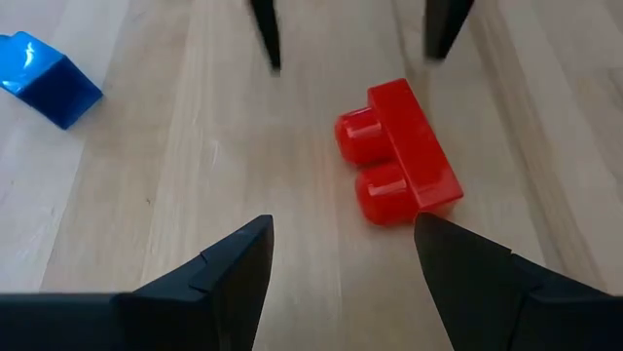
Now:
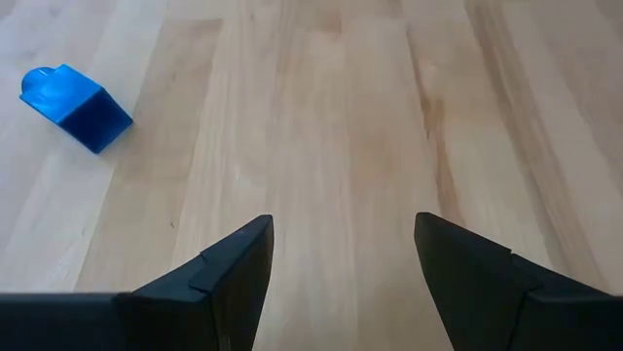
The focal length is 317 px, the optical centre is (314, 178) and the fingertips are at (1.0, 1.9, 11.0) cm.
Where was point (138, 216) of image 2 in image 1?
[112, 193]
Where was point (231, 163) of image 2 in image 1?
[208, 137]
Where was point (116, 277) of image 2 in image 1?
[89, 255]
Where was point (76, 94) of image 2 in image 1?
[36, 62]
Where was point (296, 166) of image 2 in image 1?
[277, 140]
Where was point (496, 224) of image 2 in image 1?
[483, 199]
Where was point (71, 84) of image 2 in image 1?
[30, 52]
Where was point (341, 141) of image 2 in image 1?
[323, 114]
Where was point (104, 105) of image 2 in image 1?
[69, 75]
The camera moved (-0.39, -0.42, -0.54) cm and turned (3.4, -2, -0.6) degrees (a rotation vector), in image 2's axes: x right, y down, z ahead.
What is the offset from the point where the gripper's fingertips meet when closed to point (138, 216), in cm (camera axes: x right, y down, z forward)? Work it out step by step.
Same point in image 1: (112, 193)
Lens distortion: small, but the shift is too small to rely on once the turn is undone
Depth by eye ≈ 17.4 cm
Right of the camera = (x − centre x) × depth ÷ focal length = (138 − 314) × 17.4 ÷ 317 = -9.7 cm
Down from the camera = (y − centre y) × depth ÷ focal length = (216 − 178) × 17.4 ÷ 317 = 2.1 cm
Offset = (right, down, depth) − fingertips = (-9.7, 2.1, 17.4) − (1.0, 1.9, 11.0) = (-10.7, 0.2, 6.4) cm
Is that point where the fingertips would close? no
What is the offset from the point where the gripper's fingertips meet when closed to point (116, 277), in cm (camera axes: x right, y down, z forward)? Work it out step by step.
Same point in image 1: (89, 255)
Lens distortion: small
With the camera's turn undone = (89, 255) rotated by (-3.4, 2, 0.6) degrees = (101, 271)
Disparity in x = 101 − 116 = -15 px
Pixels from centre = 101 − 314 = -213 px
Depth = (focal length × move right − pixels from centre × move ahead) ÷ disparity = (317 × (-0.39) − (-213) × (-0.54)) ÷ (-15) = (-123.63 − 115.02) ÷ (-15) = -238.65 ÷ (-15) = 15.9 cm
Right of the camera ≈ -10.1 cm
Down from the camera ≈ 5.0 cm
Offset = (right, down, depth) − fingertips = (-10.1, 5.0, 15.9) − (1.0, 1.9, 11.0) = (-11.1, 3.1, 4.9) cm
Is that point where the fingertips would close? no
